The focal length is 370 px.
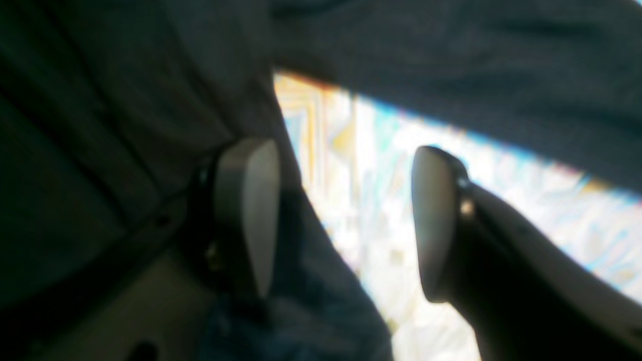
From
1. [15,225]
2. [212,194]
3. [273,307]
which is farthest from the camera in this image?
[273,307]

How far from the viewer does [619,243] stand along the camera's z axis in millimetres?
195

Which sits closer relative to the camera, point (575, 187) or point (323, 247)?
point (323, 247)

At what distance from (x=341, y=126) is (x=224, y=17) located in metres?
0.060

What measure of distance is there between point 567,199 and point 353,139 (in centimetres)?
12.2

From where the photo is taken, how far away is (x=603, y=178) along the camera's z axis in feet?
0.627

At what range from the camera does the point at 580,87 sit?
0.186 meters

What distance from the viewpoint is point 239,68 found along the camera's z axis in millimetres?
143

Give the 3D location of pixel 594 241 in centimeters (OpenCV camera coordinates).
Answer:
(14.8, 3.3, 19.0)

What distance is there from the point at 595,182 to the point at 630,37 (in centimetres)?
8.4

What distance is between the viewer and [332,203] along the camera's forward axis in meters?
0.153

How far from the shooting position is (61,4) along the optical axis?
12.9cm

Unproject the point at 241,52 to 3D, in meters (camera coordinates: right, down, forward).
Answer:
(-0.030, -0.048, 0.143)

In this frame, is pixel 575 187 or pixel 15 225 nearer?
pixel 15 225

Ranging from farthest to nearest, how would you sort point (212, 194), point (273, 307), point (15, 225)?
1. point (273, 307)
2. point (15, 225)
3. point (212, 194)

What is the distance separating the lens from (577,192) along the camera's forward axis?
0.187 metres

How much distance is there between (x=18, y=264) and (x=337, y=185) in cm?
10.8

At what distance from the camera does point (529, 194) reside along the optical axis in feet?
0.587

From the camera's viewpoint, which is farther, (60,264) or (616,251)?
(616,251)

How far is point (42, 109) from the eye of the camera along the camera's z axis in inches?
5.03

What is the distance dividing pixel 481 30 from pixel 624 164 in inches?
4.43

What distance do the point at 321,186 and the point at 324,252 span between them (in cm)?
2.7

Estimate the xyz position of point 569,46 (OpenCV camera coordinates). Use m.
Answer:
(0.129, -0.070, 0.186)
